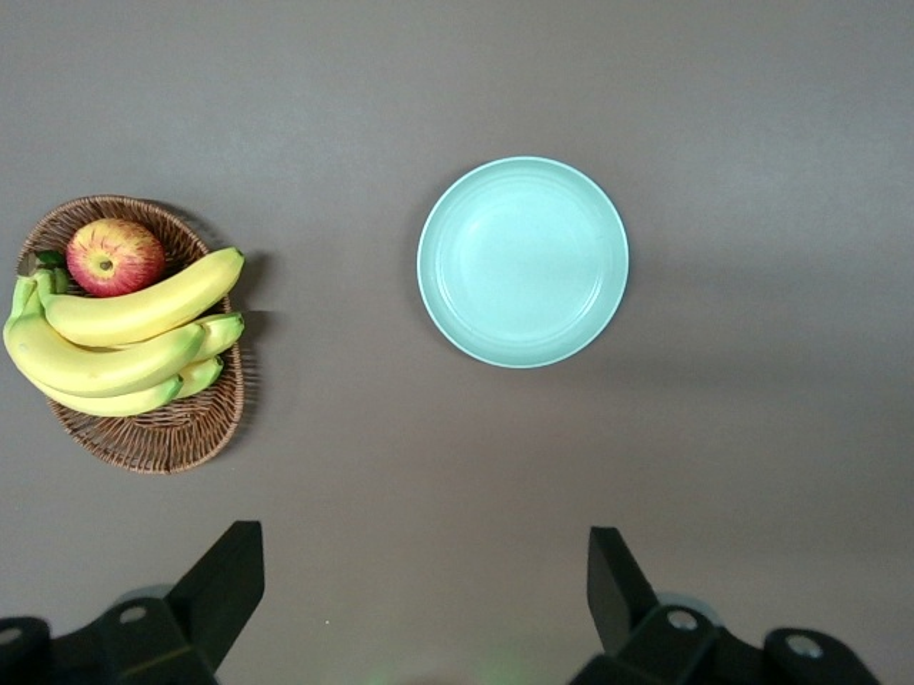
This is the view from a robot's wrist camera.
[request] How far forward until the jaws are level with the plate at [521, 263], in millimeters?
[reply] ~386 mm
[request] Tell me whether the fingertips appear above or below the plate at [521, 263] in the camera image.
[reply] below
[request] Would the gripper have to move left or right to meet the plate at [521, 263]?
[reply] right
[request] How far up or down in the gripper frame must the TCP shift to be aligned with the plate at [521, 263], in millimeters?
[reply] up: 112 mm
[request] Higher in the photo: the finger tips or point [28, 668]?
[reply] the finger tips
